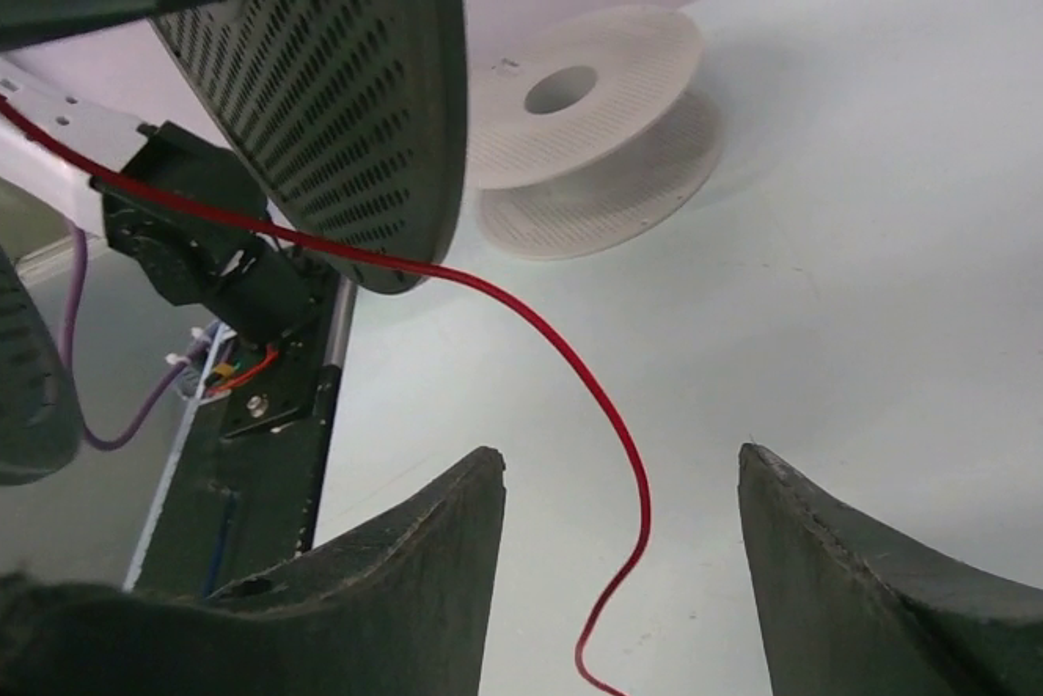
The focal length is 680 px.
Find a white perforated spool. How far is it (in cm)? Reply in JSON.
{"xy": [564, 219], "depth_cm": 47.7}
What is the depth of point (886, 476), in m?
0.294
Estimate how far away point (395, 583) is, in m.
0.077
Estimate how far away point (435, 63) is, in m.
0.080
